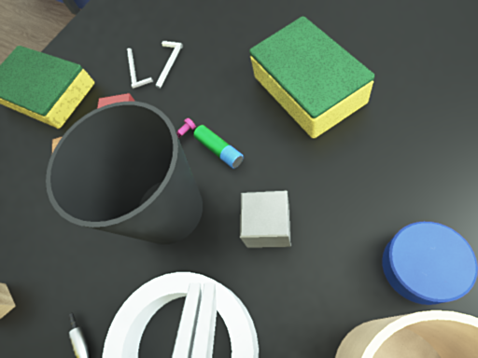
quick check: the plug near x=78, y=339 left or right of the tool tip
Left.
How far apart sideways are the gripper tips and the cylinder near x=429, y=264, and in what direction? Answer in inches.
5.2 in right.
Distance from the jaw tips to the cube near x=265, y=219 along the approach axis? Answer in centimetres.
Approx. 10.8 cm.
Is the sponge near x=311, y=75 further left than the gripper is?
No.
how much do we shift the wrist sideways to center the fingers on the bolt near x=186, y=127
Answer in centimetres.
3.8 cm left.
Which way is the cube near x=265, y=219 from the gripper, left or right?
Right.
